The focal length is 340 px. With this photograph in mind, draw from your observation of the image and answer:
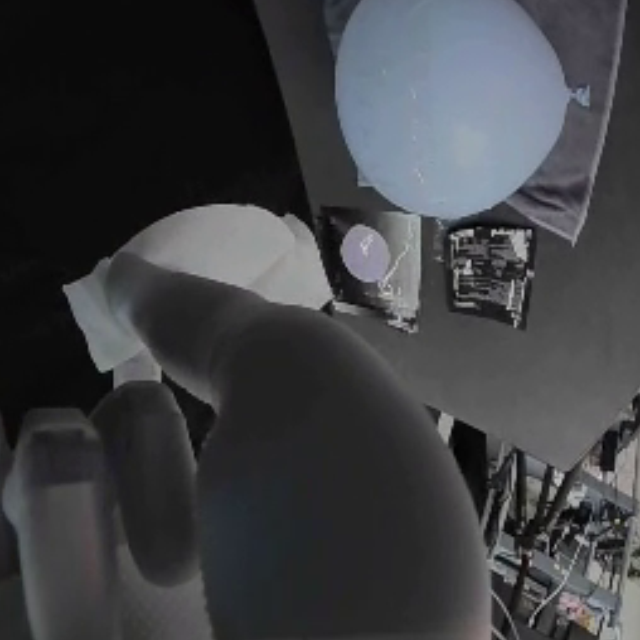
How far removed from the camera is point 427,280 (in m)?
0.567

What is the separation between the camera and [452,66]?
21.0 cm

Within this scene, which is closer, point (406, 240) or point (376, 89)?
point (376, 89)

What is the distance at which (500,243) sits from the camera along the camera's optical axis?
456 millimetres

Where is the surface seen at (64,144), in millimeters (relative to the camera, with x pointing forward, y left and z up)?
(390, 361, 232)

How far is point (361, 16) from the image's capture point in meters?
0.234

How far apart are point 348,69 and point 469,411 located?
637 millimetres

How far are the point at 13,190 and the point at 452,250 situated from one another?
2.095 ft

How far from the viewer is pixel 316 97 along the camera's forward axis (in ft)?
1.440

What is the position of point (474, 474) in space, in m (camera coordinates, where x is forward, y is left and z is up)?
(1.939, -0.975, -0.695)

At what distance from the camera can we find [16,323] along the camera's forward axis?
367 mm

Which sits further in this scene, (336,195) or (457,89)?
(336,195)

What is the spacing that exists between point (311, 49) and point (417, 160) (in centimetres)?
23.2

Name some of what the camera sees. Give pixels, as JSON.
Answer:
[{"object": "mask", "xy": [215, 265]}]

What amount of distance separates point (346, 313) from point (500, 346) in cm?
28.8

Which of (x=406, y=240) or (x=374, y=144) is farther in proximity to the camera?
(x=406, y=240)

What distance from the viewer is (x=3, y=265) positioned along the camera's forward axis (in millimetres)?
336

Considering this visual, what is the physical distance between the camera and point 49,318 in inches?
16.49
